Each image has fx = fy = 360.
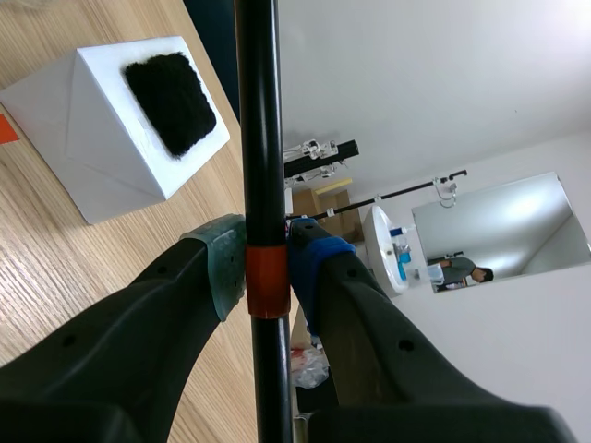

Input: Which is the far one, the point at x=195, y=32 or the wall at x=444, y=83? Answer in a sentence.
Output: Between the point at x=195, y=32 and the wall at x=444, y=83, the one lying at greater depth is the wall at x=444, y=83.
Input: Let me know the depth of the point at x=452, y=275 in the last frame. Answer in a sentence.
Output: From the lens, the point at x=452, y=275 in the last frame is about 2.32 m away.
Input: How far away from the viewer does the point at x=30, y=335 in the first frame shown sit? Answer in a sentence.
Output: The photo places the point at x=30, y=335 in the first frame shown at a depth of 0.23 m.
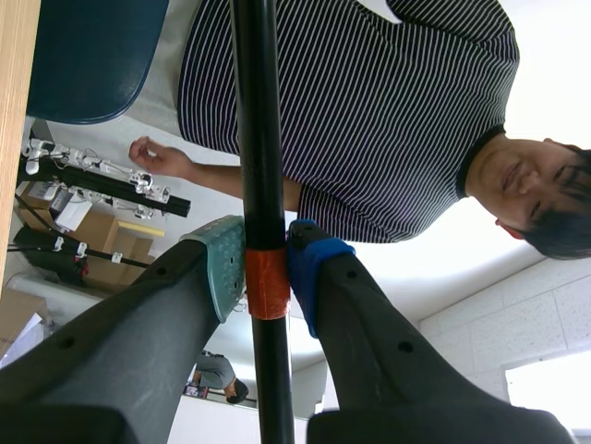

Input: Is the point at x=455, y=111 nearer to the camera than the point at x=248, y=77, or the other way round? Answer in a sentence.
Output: Of the point at x=248, y=77 and the point at x=455, y=111, nearest the camera position is the point at x=248, y=77.
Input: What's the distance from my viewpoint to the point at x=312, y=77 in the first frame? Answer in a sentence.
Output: The point at x=312, y=77 in the first frame sits 1.56 m from the camera.
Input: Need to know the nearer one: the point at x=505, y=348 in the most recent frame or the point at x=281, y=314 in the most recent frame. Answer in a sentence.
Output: Looking at the point at x=505, y=348 in the most recent frame and the point at x=281, y=314 in the most recent frame, what sits nearer the lens is the point at x=281, y=314 in the most recent frame.
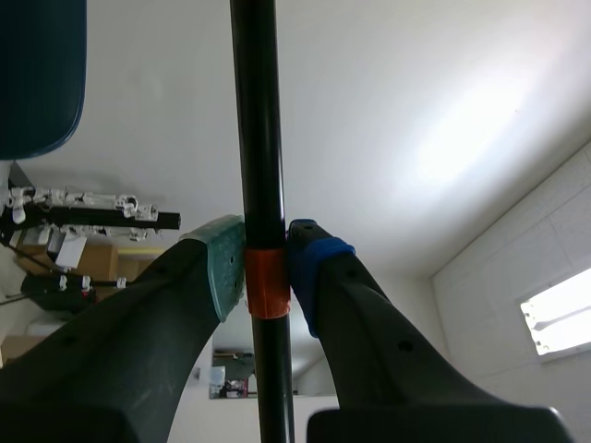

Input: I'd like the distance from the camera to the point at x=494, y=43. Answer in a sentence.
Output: Looking through the camera, the point at x=494, y=43 is about 1.16 m away.
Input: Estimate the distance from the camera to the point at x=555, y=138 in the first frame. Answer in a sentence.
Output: The point at x=555, y=138 in the first frame lies at roughly 2.20 m from the camera.
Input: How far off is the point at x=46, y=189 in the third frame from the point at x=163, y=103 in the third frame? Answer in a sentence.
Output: The Euclidean distance from the point at x=163, y=103 in the third frame to the point at x=46, y=189 in the third frame measures 0.69 m.
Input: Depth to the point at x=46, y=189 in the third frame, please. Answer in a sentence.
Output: The range from the camera to the point at x=46, y=189 in the third frame is 1.51 m.
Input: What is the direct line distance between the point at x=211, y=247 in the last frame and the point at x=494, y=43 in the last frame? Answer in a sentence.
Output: The 3D distance between the point at x=211, y=247 in the last frame and the point at x=494, y=43 in the last frame comes to 1.38 m.
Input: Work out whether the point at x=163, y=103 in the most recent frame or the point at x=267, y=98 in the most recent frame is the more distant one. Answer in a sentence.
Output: For the point at x=163, y=103 in the most recent frame versus the point at x=267, y=98 in the most recent frame, the deeper object is the point at x=163, y=103 in the most recent frame.
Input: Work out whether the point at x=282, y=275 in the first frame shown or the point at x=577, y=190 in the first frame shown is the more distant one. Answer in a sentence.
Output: Between the point at x=282, y=275 in the first frame shown and the point at x=577, y=190 in the first frame shown, the object deeper in the scene is the point at x=577, y=190 in the first frame shown.
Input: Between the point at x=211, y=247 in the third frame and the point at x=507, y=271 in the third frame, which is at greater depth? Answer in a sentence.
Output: Between the point at x=507, y=271 in the third frame and the point at x=211, y=247 in the third frame, the one that lies farther from the camera is the point at x=507, y=271 in the third frame.
